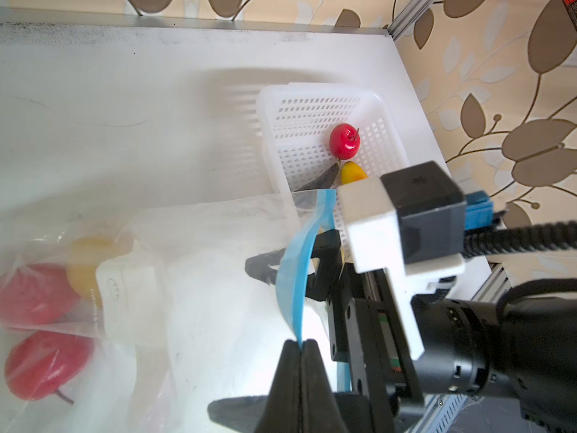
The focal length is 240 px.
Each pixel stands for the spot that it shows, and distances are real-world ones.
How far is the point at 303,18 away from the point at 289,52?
4.50 inches

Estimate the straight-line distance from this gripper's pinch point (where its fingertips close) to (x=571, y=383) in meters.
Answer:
0.119

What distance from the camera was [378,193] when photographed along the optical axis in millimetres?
97

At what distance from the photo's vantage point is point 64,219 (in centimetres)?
29.8

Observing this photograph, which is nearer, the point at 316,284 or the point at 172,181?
the point at 316,284

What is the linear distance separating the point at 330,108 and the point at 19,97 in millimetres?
412

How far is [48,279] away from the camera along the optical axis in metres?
0.251

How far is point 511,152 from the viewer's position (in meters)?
0.587

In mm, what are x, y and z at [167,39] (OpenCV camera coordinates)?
(-193, -265, 398)

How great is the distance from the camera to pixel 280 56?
488 millimetres

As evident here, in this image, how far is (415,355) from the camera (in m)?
0.127

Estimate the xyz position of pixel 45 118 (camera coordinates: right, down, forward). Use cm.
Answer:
(-29.6, -11.2, 31.2)

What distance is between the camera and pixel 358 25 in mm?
635

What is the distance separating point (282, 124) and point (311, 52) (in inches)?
9.71

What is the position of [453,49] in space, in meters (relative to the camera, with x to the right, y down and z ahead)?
(0.447, -0.421, 0.624)

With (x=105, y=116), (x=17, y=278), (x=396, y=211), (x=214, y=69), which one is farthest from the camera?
(x=214, y=69)

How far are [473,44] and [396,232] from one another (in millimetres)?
778

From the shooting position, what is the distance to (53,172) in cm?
30.3

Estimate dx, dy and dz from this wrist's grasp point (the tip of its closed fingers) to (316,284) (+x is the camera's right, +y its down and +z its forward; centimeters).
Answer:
(2.0, 0.3, 11.0)

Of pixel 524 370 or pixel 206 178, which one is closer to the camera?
pixel 524 370

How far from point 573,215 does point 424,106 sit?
1.474 ft

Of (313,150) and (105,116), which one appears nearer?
(105,116)

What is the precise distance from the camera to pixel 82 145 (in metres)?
0.321

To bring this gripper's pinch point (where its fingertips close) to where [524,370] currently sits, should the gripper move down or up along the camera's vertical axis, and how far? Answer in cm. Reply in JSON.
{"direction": "down", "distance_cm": 2.3}

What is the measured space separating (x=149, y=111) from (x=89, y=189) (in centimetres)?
13.0

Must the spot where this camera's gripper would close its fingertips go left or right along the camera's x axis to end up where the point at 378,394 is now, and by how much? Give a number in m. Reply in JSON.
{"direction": "right", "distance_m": 0.036}

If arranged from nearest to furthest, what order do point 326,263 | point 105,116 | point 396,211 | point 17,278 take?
point 396,211
point 326,263
point 17,278
point 105,116
